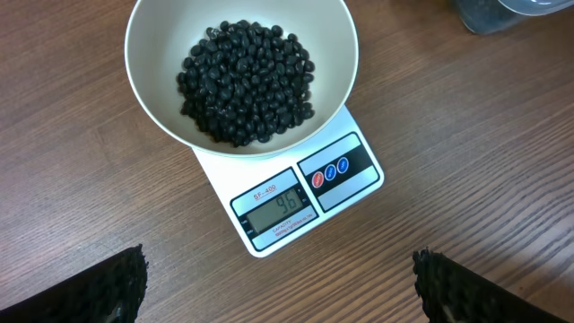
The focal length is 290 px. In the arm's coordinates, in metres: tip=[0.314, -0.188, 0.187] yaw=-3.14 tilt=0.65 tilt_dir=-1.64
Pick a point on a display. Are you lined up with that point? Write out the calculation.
Display: at (285, 205)
Where the gripper would land if it went straight down: (276, 233)
Error right in the picture ~ 0.009 m
Error up in the picture ~ 0.027 m
Picture right, in the arm's axes = (cos(yaw), sin(yaw)) = (cos(-3.14), sin(-3.14)) = (-1.000, -0.002)
Picture up, in the arm's axes = (-sin(yaw), cos(yaw)) = (0.002, -1.000)
Move = error right * picture right + error up * picture up = 0.009 * (-1.000, -0.002) + 0.027 * (0.002, -1.000) = (-0.009, -0.027) m
Target = tip + move = (0.314, -0.188) + (-0.009, -0.027) = (0.305, -0.215) m
Distance to move = sqrt((-0.009)**2 + (-0.027)**2) = 0.028 m
Lined up (within 0.02 m)? 0.028 >= 0.02, so no
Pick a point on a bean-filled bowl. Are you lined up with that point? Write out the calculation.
Bean-filled bowl: at (170, 23)
Where the gripper would land if it went straight down: (276, 233)
Error right in the picture ~ -0.093 m
Error up in the picture ~ 0.174 m
Picture right, in the arm's axes = (cos(yaw), sin(yaw)) = (cos(-3.14), sin(-3.14)) = (-1.000, -0.002)
Picture up, in the arm's axes = (-sin(yaw), cos(yaw)) = (0.002, -1.000)
Move = error right * picture right + error up * picture up = -0.093 * (-1.000, -0.002) + 0.174 * (0.002, -1.000) = (0.093, -0.174) m
Target = tip + move = (0.314, -0.188) + (0.093, -0.174) = (0.407, -0.362) m
Distance to move = sqrt(0.093**2 + (-0.174)**2) = 0.197 m
Lined up (within 0.02 m)? 0.197 >= 0.02, so no
